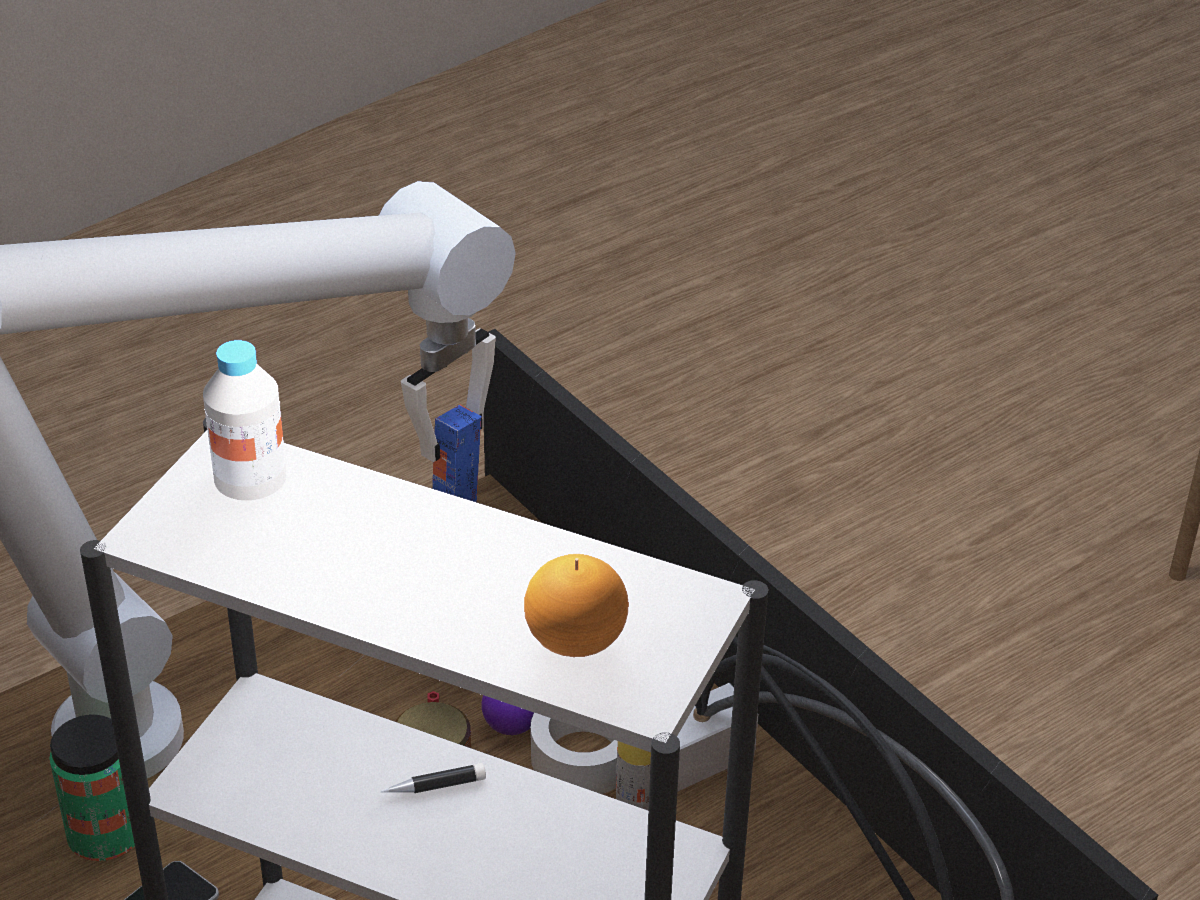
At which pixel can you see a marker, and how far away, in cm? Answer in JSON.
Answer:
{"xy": [440, 779], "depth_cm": 187.6}

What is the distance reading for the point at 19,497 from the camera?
202.0 centimetres

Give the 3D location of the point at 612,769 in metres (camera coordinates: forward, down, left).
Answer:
(2.277, 0.341, -0.013)

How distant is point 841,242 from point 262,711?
2.59 meters

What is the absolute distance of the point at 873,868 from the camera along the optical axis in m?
2.22

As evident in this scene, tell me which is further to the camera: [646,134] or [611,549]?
[646,134]

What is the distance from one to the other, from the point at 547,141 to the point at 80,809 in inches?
106.33

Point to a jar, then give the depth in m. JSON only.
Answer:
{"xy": [91, 788], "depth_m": 2.136}

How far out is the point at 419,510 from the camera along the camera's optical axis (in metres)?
1.72

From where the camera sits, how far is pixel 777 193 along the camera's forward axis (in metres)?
4.47

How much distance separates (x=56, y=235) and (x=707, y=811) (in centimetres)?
248.1

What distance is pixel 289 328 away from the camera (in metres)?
4.07

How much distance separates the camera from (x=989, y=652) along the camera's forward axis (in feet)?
11.21

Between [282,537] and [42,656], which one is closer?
[282,537]

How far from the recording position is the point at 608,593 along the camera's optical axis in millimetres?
1559

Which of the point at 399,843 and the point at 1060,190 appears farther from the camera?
the point at 1060,190

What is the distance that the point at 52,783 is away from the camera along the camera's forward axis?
7.525 feet

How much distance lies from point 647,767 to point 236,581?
0.69m

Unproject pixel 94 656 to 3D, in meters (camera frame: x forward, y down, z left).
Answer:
(2.166, 0.210, 0.513)
